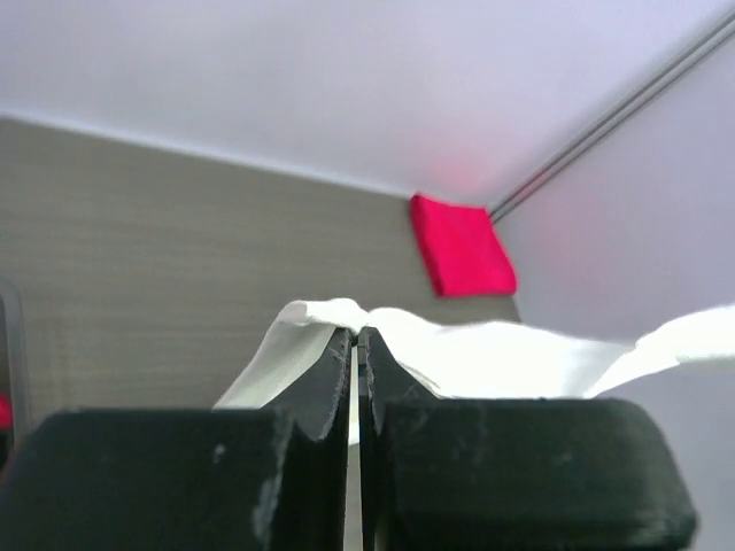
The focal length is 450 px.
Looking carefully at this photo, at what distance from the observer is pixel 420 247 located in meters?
0.923

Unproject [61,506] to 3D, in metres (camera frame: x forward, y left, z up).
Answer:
(0.029, 0.020, -0.015)

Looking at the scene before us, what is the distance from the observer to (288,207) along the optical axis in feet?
2.643

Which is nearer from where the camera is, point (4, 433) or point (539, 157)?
point (4, 433)

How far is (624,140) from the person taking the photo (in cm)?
88.0

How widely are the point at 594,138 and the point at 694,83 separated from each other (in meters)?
0.181

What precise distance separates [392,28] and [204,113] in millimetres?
313

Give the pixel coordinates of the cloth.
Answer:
[458,350]

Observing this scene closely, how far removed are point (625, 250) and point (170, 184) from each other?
82.8 cm

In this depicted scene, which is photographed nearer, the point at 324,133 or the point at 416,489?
the point at 416,489

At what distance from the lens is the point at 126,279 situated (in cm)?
60.3

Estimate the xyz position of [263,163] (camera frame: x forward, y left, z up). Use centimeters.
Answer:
(81.7, 19.1, 20.8)

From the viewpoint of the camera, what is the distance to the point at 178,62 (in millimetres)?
618

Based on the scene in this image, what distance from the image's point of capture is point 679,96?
80.3 centimetres

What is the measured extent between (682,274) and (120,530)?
937 millimetres

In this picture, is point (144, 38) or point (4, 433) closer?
point (4, 433)

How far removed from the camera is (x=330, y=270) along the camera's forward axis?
782 millimetres

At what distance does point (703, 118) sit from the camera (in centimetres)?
76.9
